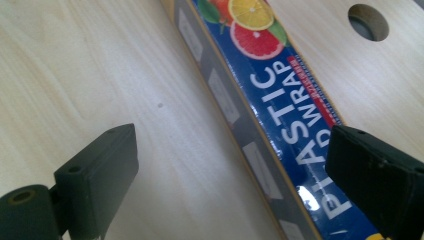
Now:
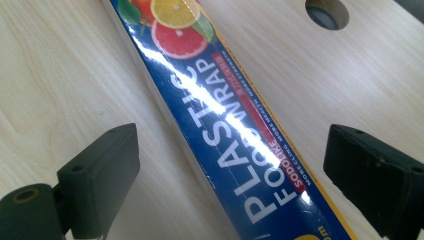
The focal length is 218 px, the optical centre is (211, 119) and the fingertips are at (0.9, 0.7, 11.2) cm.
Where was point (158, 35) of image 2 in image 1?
[237, 35]
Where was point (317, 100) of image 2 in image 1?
[360, 108]
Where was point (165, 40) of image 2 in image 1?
[244, 40]
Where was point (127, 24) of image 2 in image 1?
[207, 22]
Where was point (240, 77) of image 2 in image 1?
[313, 81]
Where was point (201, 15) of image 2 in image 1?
[274, 19]
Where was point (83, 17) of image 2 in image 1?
[142, 11]
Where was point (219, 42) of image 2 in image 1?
[291, 46]
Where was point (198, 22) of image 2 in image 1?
[273, 25]
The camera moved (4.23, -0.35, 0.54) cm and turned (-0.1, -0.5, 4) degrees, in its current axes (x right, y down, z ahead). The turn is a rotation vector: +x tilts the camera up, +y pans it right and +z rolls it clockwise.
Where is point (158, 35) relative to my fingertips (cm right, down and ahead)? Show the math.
In image 1: (237, 35)
Lens distortion: small
With the camera's turn undone = (237, 35) rotated by (0.1, 0.5, -4) degrees = (233, 33)
Shift in x = 233 - 158 = 75 px
Pixels from centre = 233 - 211 = 22 px
Depth = (focal length * move right - pixels from centre * move ahead) / shift = (218 * 4.23 - 22 * 0.54) / 75 = (922.14 - 11.88) / 75 = 910.26 / 75 = 12.1 cm
Right of the camera = (x - centre x) * depth / focal length = (158 - 211) * 12.1 / 218 = -2.9 cm
Down from the camera = (y - centre y) * depth / focal length = (35 - 119) * 12.1 / 218 = -4.7 cm
From the fingertips = (right, down, depth) - fingertips = (-2.9, -4.7, 12.1) - (0.9, 0.7, 11.2) = (-3.8, -5.4, 0.9) cm
Between the fingers? no
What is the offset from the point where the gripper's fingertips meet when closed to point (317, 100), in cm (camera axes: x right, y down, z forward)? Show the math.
In image 1: (360, 108)
Lens distortion: small
With the camera's turn undone = (360, 108) rotated by (0.1, 0.5, -4) degrees = (362, 97)
Shift in x = 362 - 317 = 45 px
Pixels from centre = 362 - 211 = 151 px
Depth = (focal length * move right - pixels from centre * move ahead) / shift = (218 * 4.23 - 151 * 0.54) / 45 = (922.14 - 81.54) / 45 = 840.6 / 45 = 18.7 cm
Right of the camera = (x - centre x) * depth / focal length = (317 - 211) * 18.7 / 218 = 9.1 cm
Down from the camera = (y - centre y) * depth / focal length = (100 - 119) * 18.7 / 218 = -1.6 cm
From the fingertips = (right, down, depth) - fingertips = (9.1, -1.6, 18.7) - (0.9, 0.7, 11.2) = (8.2, -2.3, 7.5) cm
Between the fingers? no
